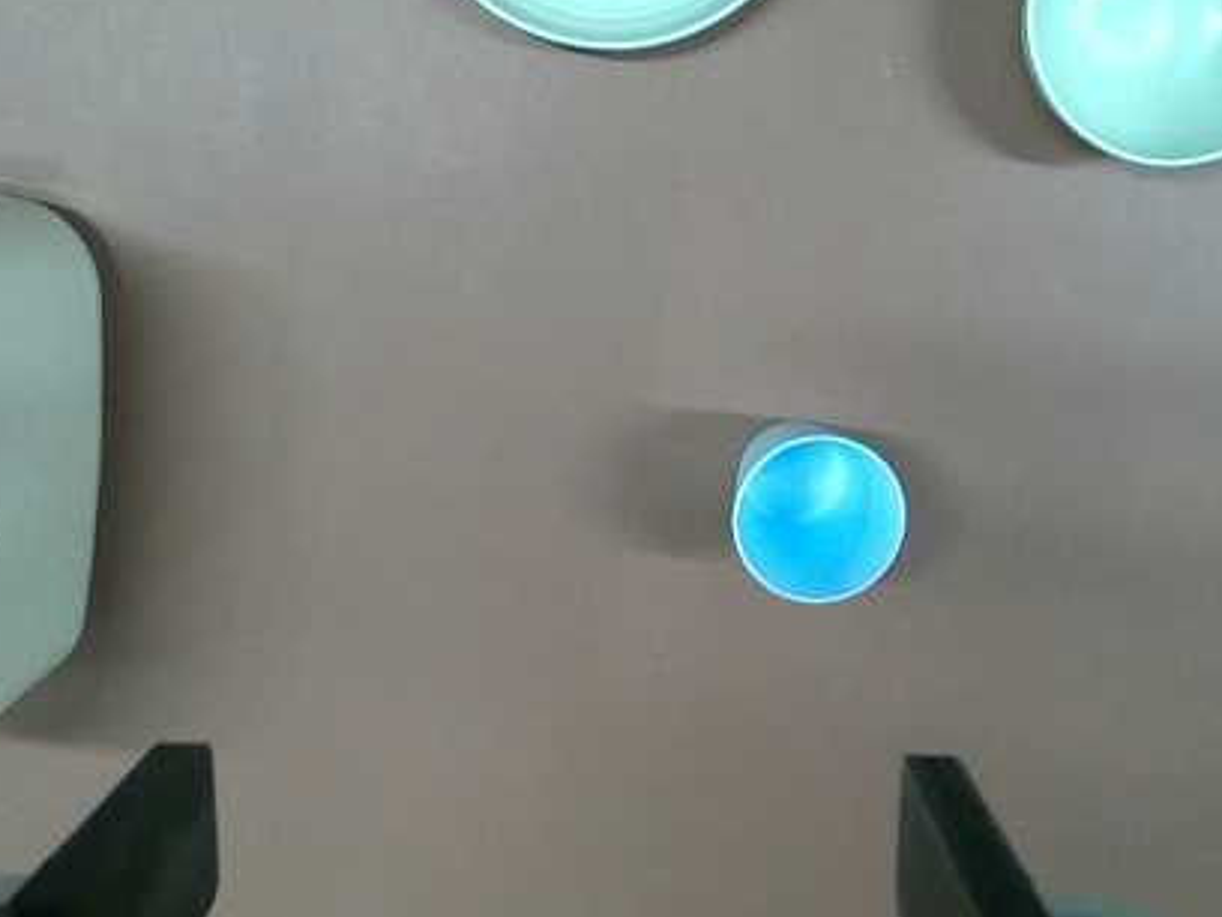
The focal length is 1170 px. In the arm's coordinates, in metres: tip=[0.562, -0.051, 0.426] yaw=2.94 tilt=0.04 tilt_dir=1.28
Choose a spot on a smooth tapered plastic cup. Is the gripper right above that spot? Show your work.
Smooth tapered plastic cup: pixel (819, 516)
Going straight down, the gripper lands at: (616, 391)
Offset right in the image ≈ 0.100 m
Offset up in the image ≈ -0.063 m
Image right, in the arm's axes = (cos(yaw), sin(yaw)) = (cos(2.94), sin(2.94)) = (-0.980, 0.200)
Image up, in the arm's axes = (-sin(yaw), cos(yaw)) = (-0.200, -0.980)
Move = offset right × image right + offset up × image up = 0.100 × (-0.980, 0.200) + (-0.063) × (-0.200, -0.980) = (-0.085, 0.082) m
Goal = tip + move = (0.562, -0.051) + (-0.085, 0.082) = (0.477, 0.031) m
Length of the move = √((-0.085)² + 0.082²) = 0.118 m
Lined up (within 0.02 m)? 0.118 ≥ 0.02, so no
